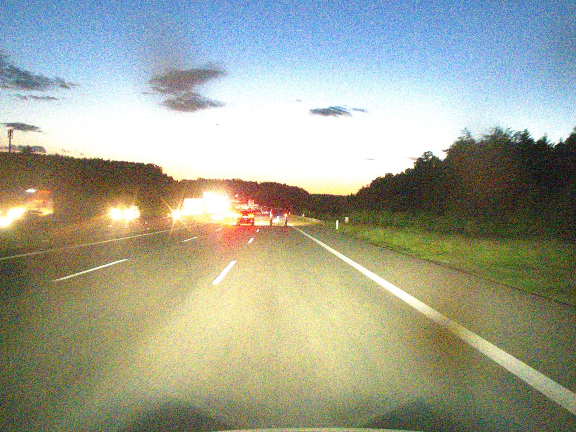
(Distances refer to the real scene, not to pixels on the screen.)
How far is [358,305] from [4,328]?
18.2 ft

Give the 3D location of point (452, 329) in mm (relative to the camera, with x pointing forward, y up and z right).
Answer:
(8112, -1521, 2301)

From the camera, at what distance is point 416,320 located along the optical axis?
8.80 m

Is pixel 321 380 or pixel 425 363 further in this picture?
pixel 425 363

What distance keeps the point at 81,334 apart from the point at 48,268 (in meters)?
9.17

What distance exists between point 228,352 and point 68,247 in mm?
19630

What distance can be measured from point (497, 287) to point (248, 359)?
8.58m

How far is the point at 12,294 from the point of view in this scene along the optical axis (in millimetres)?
10751

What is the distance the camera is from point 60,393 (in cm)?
500

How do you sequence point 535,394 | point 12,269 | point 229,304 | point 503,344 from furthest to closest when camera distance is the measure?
point 12,269 → point 229,304 → point 503,344 → point 535,394

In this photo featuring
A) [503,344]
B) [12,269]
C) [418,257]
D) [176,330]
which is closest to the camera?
[503,344]

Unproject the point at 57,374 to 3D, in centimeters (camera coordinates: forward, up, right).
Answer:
(556, -143, -219)

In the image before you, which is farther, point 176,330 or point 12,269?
point 12,269

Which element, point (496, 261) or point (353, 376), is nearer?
point (353, 376)

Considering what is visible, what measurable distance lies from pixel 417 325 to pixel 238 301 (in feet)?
11.3

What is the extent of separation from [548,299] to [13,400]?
989 centimetres

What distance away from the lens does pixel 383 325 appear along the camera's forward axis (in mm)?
8318

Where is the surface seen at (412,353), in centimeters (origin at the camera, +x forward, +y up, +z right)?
(660, -149, 141)

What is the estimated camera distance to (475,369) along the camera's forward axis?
5.99m

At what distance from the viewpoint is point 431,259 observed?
875 inches

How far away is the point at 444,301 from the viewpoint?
10.9 meters

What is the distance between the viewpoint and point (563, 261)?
17443 millimetres

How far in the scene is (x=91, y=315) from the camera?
8732 millimetres
